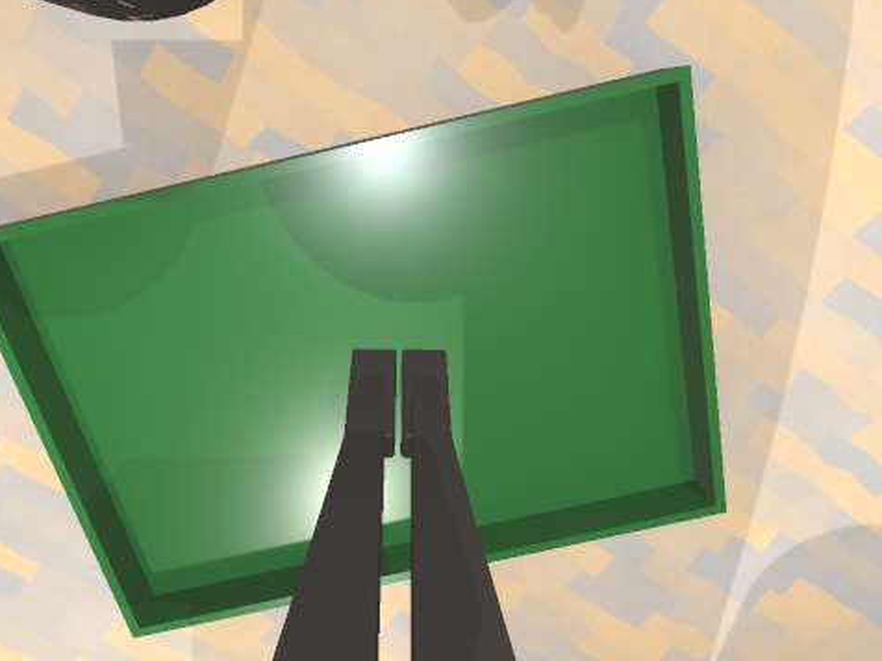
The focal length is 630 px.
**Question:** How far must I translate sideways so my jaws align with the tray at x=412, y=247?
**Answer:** right 0.3 cm

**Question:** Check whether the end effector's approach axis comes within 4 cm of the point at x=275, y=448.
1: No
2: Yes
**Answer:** 1

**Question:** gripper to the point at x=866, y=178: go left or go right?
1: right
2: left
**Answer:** 1

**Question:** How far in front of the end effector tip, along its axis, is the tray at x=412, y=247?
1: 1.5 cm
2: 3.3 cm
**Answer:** 2

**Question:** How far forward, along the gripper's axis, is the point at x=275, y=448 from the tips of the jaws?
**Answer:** 0.9 cm

